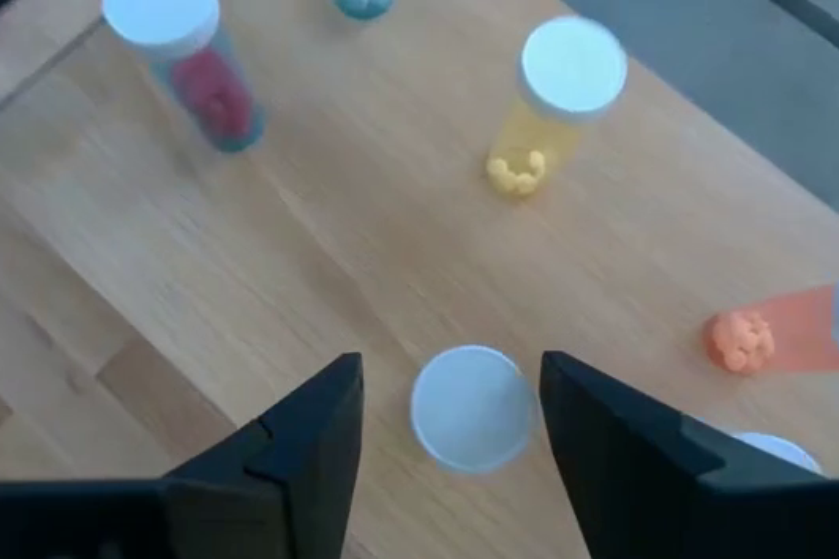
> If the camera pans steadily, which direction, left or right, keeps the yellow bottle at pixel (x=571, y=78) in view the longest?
Right.
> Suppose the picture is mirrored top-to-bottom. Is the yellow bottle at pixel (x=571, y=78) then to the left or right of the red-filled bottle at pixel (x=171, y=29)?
Right.
